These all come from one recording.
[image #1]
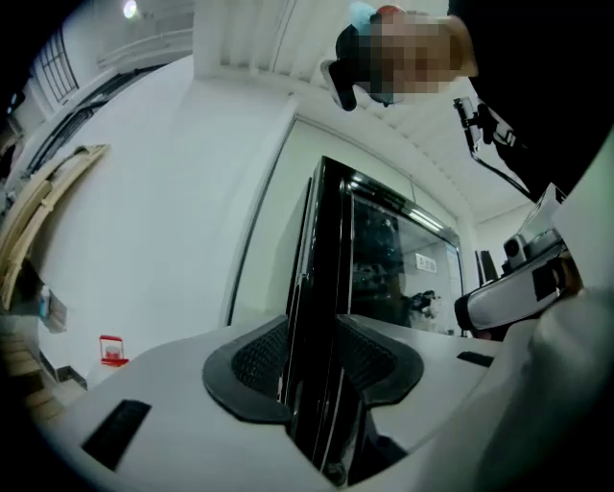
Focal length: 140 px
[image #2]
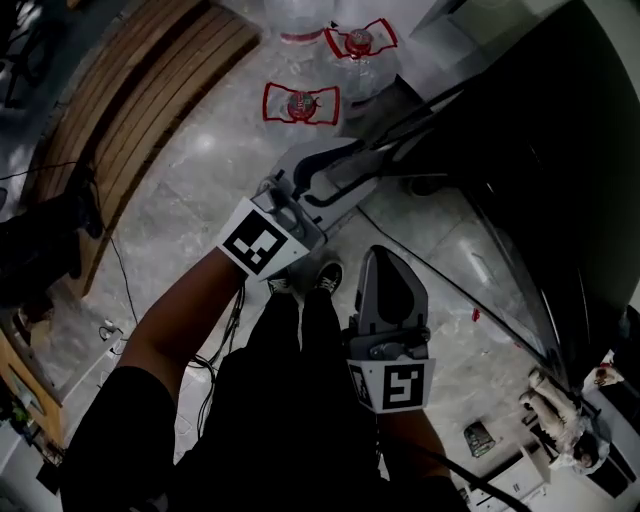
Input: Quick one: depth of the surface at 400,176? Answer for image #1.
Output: 5.4 ft
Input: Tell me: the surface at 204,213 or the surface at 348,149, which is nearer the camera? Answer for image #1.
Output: the surface at 204,213
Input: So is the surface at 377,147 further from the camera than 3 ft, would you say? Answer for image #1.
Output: yes
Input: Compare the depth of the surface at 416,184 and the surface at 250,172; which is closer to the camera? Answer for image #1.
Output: the surface at 250,172
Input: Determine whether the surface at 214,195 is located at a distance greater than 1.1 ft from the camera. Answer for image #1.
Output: yes
